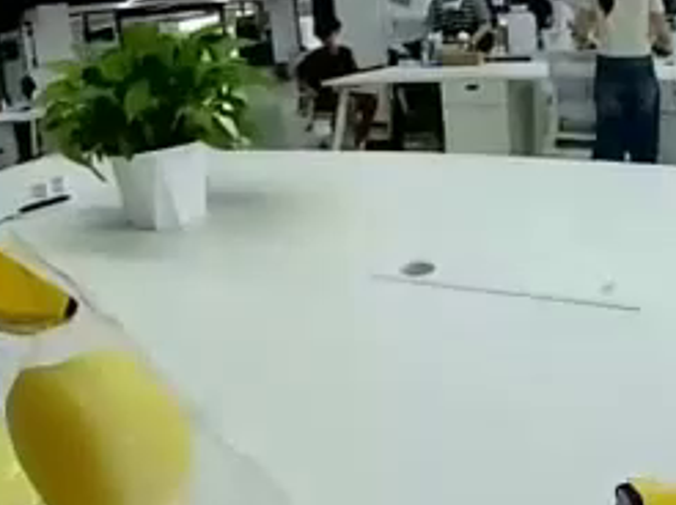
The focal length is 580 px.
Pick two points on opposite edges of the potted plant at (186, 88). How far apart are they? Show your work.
Real size ≈ 27.5 cm
Edge pixels: (110, 165), (234, 41)
Size in pixels = √((234 - 110)² + (165 - 41)²) = 175 px
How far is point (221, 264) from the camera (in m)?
0.730
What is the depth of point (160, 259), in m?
0.779
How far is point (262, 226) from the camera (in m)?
0.861
